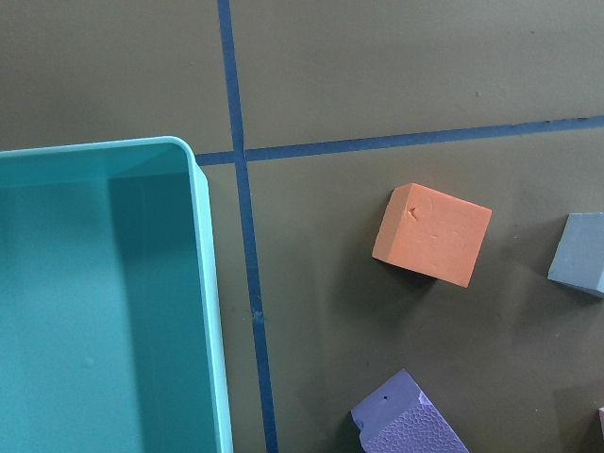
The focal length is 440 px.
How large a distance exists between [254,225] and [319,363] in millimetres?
130

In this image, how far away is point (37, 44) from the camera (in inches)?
13.85

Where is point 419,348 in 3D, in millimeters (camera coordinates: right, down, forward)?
(101, 103, 378)

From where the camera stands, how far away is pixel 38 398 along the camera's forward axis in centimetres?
35.9

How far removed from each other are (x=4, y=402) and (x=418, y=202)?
368 mm

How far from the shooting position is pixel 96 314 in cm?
36.0

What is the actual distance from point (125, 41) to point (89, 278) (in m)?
0.195

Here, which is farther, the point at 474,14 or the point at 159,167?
the point at 474,14

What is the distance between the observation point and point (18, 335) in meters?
0.357

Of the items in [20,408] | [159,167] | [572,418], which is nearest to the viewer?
[159,167]

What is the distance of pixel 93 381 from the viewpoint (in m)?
0.362

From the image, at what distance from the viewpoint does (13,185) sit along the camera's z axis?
35.1 cm

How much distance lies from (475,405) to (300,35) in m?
0.350

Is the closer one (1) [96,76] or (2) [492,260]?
(1) [96,76]

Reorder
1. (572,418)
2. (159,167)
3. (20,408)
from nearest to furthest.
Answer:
(159,167) < (20,408) < (572,418)

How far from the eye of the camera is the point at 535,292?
1.256 feet

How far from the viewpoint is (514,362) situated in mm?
384

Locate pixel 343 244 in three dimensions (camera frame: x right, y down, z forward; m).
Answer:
(0.034, 0.013, 0.372)

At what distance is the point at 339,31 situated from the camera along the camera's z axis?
36.6 cm

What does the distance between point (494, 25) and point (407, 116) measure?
0.109 m

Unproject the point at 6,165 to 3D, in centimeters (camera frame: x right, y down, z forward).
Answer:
(-18.9, -4.1, 28.0)

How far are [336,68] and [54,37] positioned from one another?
23.0 cm
